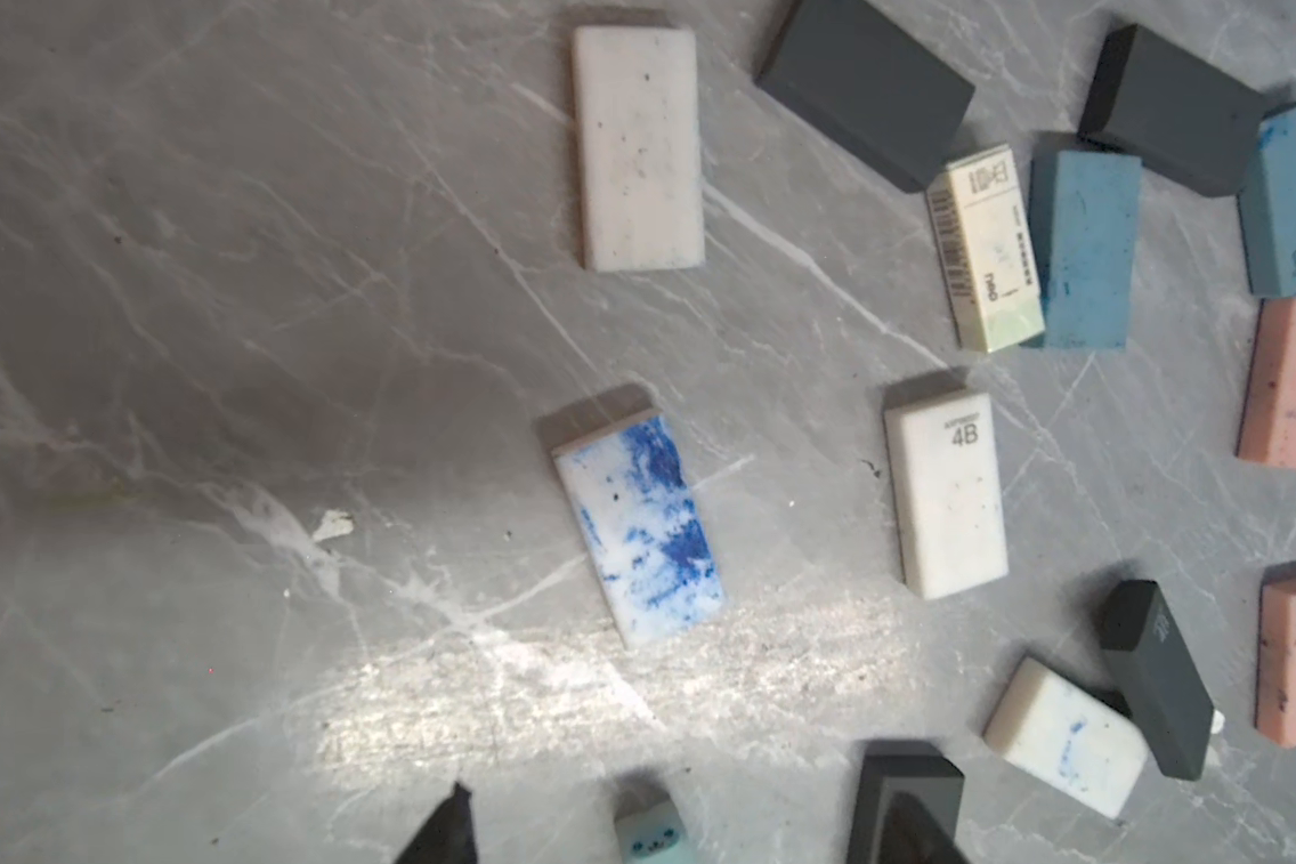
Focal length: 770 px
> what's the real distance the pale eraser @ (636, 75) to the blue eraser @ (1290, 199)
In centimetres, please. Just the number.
17.5
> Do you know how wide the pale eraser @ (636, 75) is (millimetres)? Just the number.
24
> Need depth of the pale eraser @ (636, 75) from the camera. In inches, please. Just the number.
6.0
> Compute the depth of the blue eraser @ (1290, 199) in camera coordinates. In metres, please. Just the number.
0.200
